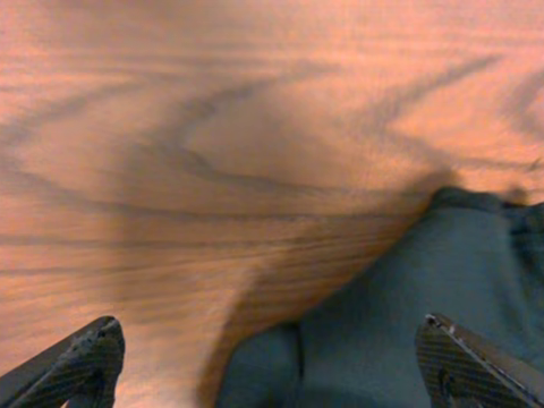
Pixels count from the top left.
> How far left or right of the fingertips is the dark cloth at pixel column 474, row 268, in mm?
right: 98 mm
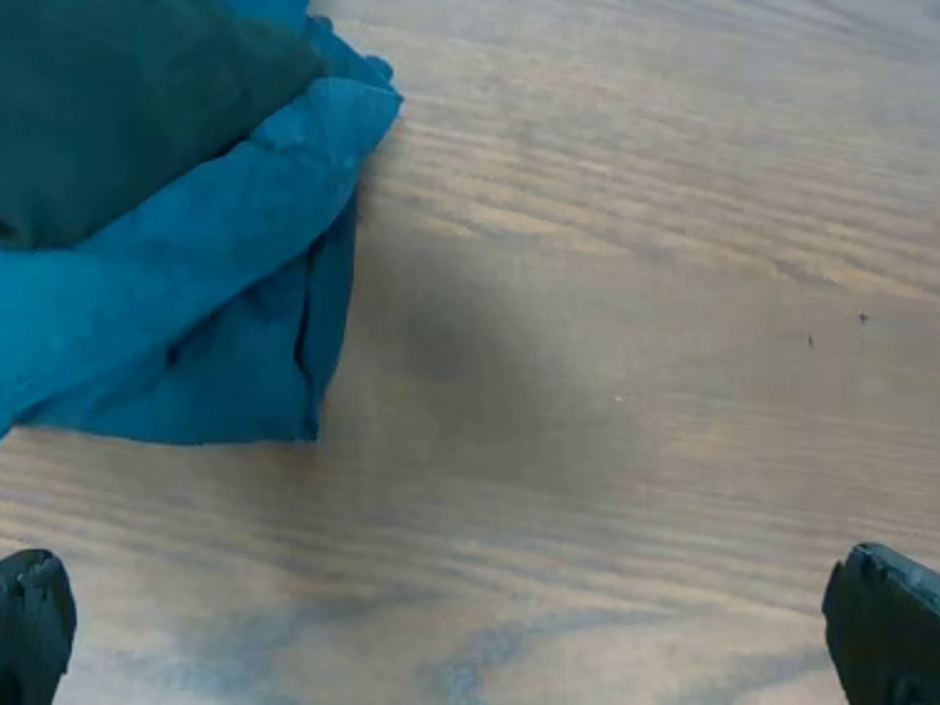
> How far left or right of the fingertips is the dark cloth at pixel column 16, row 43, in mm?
left: 152 mm
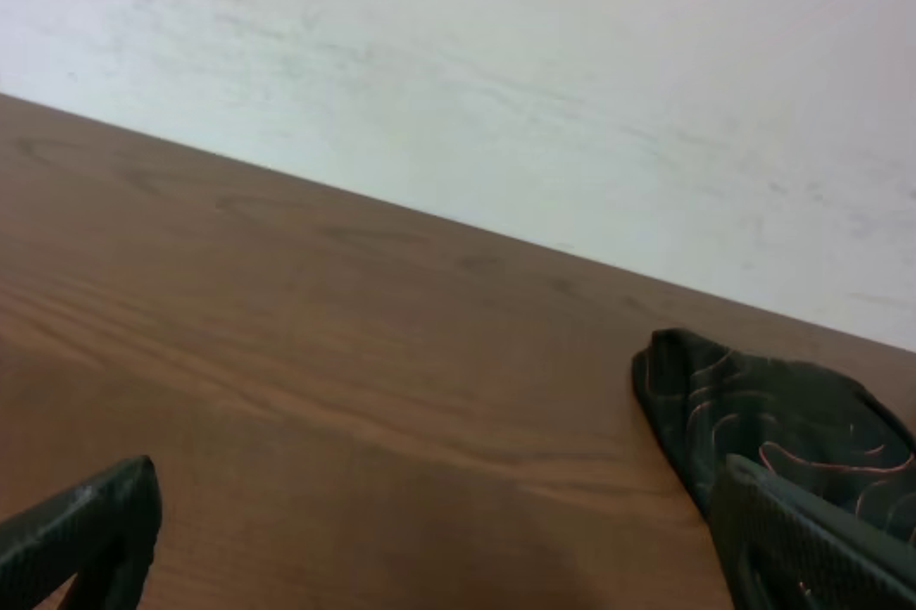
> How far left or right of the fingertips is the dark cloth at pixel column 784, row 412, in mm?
right: 228 mm
